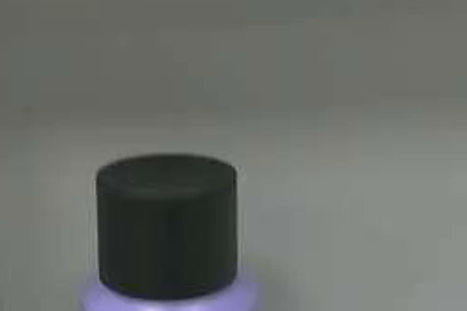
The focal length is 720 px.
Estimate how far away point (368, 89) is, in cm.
21.2
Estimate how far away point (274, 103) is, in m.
0.218
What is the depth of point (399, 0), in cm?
20.4
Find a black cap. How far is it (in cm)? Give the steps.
Pixel: (162, 205)
Endpoints: (98, 227), (236, 227)
Apparent size = 236 - 98 = 138 px
Actual size ≈ 3.2 cm
Depth = focal length · actual size / apparent size = 720 · 3.2 / 138 = 16.7 cm
